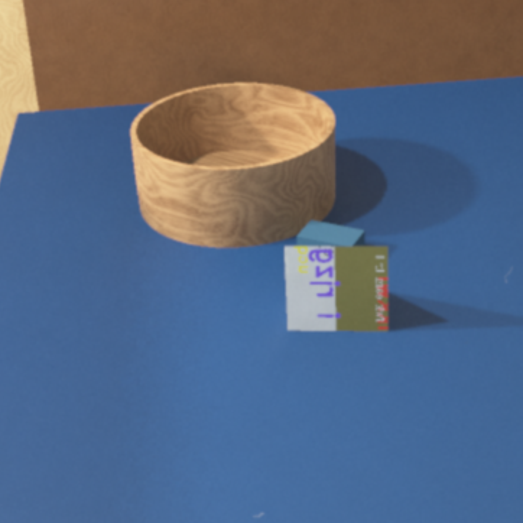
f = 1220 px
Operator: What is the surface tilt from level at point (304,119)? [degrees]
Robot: approximately 90 deg
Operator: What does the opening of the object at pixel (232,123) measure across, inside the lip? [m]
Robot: approximately 0.131 m
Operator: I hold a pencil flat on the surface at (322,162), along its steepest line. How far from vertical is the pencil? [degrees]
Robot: approximately 1 deg
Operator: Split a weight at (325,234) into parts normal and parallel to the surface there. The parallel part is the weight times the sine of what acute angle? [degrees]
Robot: approximately 2 deg
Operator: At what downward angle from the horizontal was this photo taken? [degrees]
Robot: approximately 31 deg
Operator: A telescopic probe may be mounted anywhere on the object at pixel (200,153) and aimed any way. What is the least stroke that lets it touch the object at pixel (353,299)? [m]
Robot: approximately 0.059 m
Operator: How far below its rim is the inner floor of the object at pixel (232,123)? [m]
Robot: approximately 0.052 m
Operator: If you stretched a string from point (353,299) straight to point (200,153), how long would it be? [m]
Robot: approximately 0.247 m
